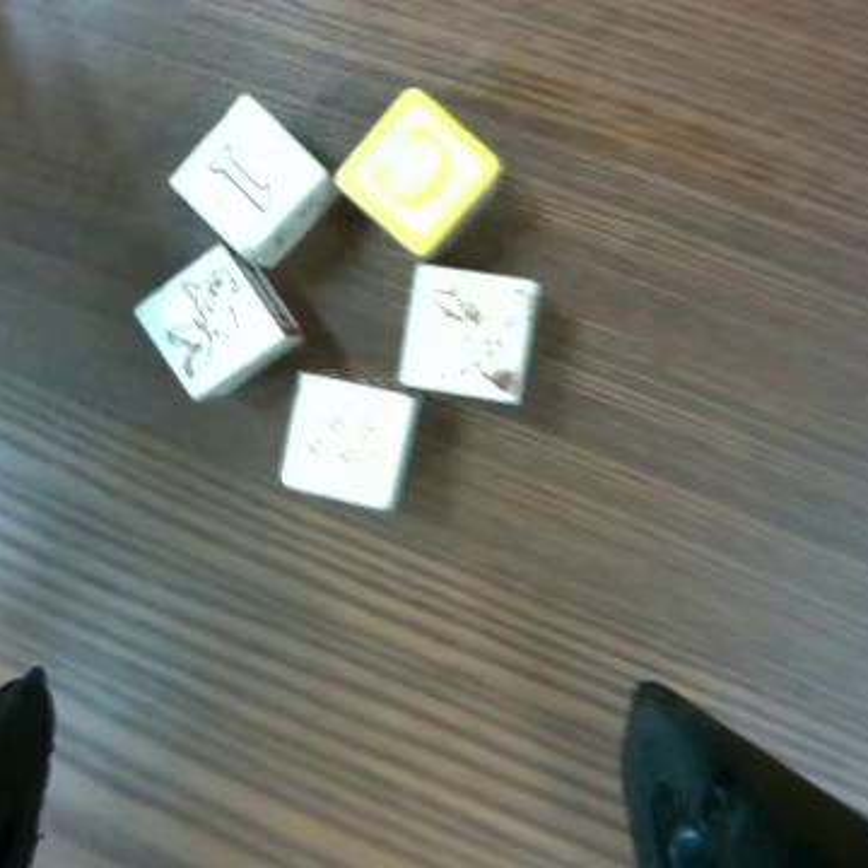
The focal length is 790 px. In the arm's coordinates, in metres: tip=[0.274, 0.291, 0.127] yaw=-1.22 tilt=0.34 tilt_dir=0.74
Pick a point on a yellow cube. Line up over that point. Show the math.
Yellow cube: at (415, 167)
Where the gripper would land: (401, 498)
Gap right in the image ≈ 0.003 m
Gap up in the image ≈ 0.087 m
Image right, in the arm's axes = (cos(yaw), sin(yaw)) = (cos(-1.22), sin(-1.22)) = (0.344, -0.939)
Image up, in the arm's axes = (-sin(yaw), cos(yaw)) = (0.939, 0.344)
Move = gap right × image right + gap up × image up = 0.003 × (0.344, -0.939) + 0.087 × (0.939, 0.344) = (0.083, 0.027) m
New position = tip + move = (0.274, 0.291) + (0.083, 0.027) = (0.357, 0.318) m
Distance to move = √(0.083² + 0.027²) = 0.087 m
Lined up before the move (within 0.02 m)? 0.087 ≥ 0.02, so no
